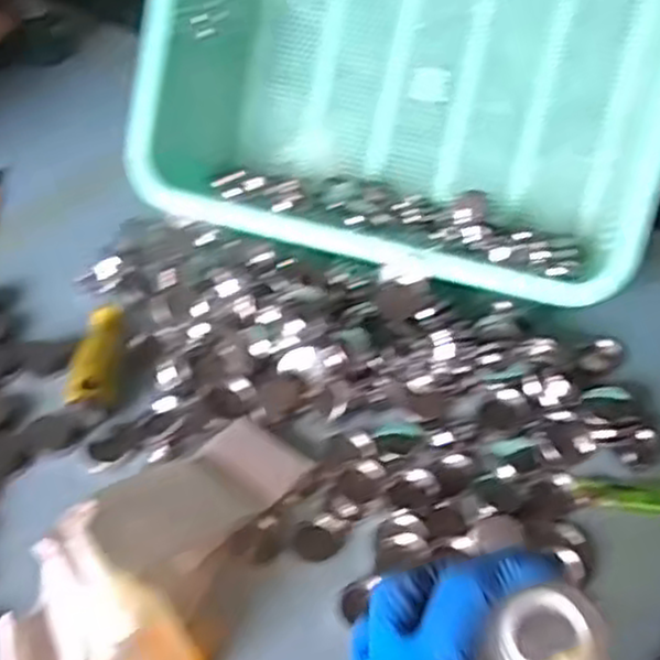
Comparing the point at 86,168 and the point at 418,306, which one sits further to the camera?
the point at 86,168

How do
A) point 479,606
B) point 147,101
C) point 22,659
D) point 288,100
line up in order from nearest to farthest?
point 479,606 < point 22,659 < point 147,101 < point 288,100

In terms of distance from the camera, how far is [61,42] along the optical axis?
992mm

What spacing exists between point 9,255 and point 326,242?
28.4 cm

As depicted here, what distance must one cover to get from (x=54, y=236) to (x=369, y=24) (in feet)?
1.094

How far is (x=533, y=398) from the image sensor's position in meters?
0.591

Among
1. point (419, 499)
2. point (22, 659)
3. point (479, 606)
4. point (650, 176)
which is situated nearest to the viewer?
point (479, 606)

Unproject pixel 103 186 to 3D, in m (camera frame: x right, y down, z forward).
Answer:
(-0.211, -0.131, 0.830)

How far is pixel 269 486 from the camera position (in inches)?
21.53

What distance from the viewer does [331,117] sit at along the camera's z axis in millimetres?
788

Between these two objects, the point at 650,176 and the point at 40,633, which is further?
the point at 650,176

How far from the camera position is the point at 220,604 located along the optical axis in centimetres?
51.6

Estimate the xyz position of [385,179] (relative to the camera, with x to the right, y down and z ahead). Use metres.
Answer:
(0.050, -0.130, 0.769)

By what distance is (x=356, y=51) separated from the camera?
30.77 inches

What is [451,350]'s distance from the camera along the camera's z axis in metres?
0.623

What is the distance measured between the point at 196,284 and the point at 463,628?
454mm

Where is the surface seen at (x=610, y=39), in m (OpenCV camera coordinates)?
(0.230, -0.235, 0.715)

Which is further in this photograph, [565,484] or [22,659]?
[565,484]

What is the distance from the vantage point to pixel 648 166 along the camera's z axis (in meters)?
0.607

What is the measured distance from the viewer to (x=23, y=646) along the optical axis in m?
0.479

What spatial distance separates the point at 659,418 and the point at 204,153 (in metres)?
0.460

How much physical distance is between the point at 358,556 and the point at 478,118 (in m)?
0.410

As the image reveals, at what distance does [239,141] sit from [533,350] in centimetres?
34.9
